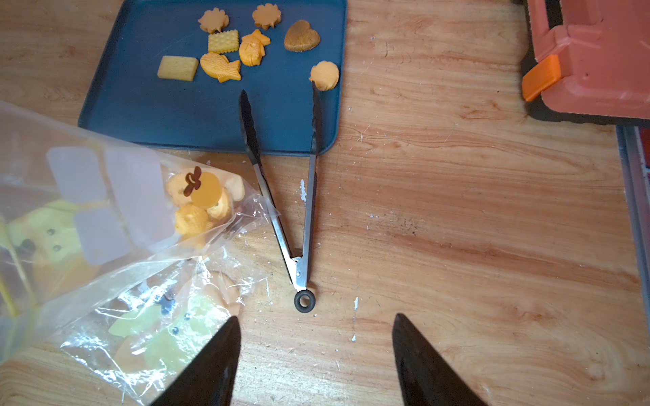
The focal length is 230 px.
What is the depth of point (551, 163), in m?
0.28
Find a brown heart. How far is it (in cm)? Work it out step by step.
Pixel: (301, 38)
Endpoints: (287, 49), (311, 29)
Span in the image = √((311 − 287)² + (49 − 29)²) = 31 px
Physical span ≈ 4.7 cm
Depth = focal length × physical span ÷ span in the image = 230 × 4.7 ÷ 31 = 34.9 cm
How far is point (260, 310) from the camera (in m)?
0.26
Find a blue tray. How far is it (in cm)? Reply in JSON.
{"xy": [143, 109], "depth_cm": 34.0}
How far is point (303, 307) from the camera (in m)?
0.26
